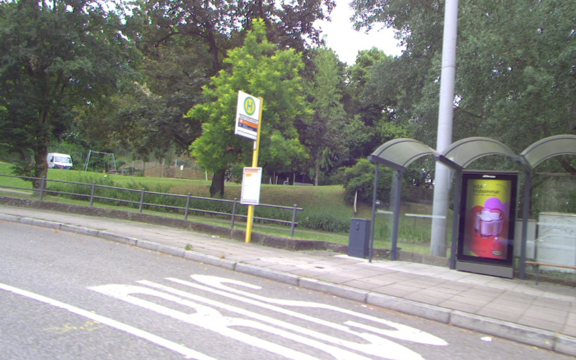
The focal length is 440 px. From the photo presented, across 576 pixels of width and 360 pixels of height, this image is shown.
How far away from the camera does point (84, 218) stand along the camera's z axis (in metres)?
12.9

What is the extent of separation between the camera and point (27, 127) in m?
16.7

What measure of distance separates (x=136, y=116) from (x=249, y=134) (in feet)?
49.3

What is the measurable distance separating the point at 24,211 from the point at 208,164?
529 centimetres

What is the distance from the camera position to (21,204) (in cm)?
1445

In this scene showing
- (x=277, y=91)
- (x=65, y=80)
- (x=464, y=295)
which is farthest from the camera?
(x=65, y=80)

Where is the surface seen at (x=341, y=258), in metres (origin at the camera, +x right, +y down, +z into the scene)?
(1.26, 1.75, 10.15)

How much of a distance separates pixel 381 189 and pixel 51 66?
21.8m

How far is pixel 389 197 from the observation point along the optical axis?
1244 inches

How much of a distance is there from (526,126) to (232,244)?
11624 millimetres

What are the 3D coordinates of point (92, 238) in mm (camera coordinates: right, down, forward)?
(-4104, 1209, 9794)

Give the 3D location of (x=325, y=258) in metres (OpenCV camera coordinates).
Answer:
(0.84, 1.66, 9.64)

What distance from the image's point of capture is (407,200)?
34.2m

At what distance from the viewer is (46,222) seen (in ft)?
35.9

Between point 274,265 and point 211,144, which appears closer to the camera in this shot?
point 274,265

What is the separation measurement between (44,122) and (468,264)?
50.5 feet

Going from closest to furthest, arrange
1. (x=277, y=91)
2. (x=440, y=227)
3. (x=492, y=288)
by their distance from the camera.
(x=492, y=288), (x=440, y=227), (x=277, y=91)

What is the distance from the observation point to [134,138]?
98.6 ft

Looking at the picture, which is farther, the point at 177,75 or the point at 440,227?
the point at 177,75

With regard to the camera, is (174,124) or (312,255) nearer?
(312,255)

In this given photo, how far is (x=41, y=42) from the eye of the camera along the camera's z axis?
16003 mm

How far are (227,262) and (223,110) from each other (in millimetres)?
7803

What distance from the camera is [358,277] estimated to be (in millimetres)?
7252
